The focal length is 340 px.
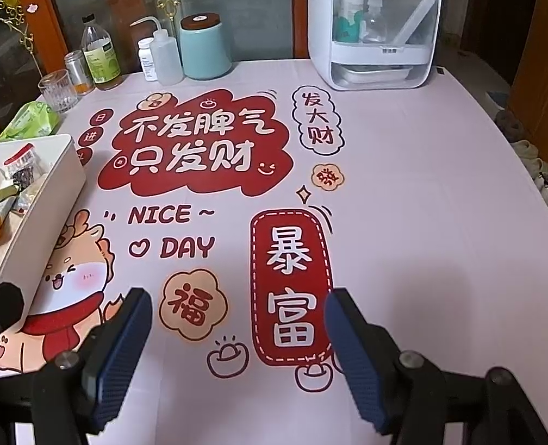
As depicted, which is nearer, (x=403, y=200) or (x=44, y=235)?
(x=44, y=235)

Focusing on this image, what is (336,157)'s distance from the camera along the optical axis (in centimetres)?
51.8

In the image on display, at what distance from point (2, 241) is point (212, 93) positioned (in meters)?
0.49

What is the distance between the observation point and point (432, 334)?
0.34 meters

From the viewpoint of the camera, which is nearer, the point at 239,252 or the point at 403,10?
the point at 239,252

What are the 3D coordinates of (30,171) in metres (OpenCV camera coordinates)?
(-0.418, -0.084, 0.458)

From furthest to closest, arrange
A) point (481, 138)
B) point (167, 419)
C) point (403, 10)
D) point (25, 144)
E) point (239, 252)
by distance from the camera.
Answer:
point (481, 138) → point (403, 10) → point (25, 144) → point (239, 252) → point (167, 419)

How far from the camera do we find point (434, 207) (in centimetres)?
45.5

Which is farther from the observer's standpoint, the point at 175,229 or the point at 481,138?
the point at 481,138

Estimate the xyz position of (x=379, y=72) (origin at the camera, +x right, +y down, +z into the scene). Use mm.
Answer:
(223, -301, 608)

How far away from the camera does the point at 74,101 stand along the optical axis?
66.0 cm

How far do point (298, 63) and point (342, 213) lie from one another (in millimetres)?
451

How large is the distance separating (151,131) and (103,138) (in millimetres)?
103

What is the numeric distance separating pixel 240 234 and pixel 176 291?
0.363 ft

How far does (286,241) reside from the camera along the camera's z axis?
0.42m

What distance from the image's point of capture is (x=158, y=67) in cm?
65.3

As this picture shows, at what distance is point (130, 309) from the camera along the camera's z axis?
9.7cm

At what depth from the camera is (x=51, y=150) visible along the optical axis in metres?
0.46

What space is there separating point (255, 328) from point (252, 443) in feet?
0.42

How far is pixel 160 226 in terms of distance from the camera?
43.9cm

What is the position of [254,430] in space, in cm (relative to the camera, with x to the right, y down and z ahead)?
(-1.4, 20.8, 28.5)

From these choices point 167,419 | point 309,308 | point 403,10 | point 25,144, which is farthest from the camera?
point 403,10
